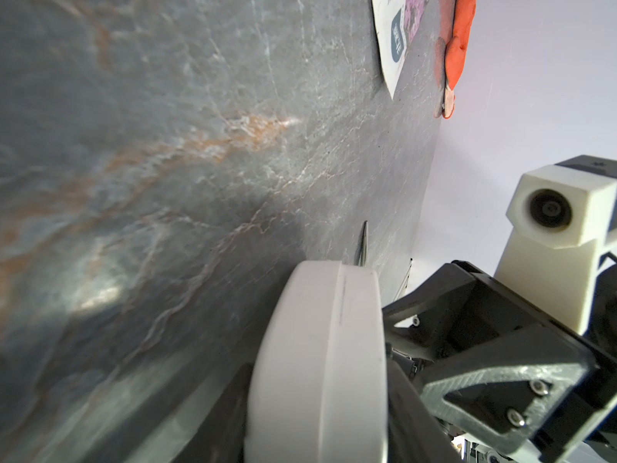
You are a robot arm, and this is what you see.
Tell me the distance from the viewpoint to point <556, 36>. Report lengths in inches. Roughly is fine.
Close to 17 in.
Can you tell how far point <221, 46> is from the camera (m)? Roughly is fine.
0.07 m from the camera.
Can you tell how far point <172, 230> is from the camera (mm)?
It's 72 mm away.
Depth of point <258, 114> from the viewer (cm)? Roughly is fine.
That's 9 cm.
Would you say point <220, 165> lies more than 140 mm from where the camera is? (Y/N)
N
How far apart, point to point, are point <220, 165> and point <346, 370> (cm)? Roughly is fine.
Around 7 cm.
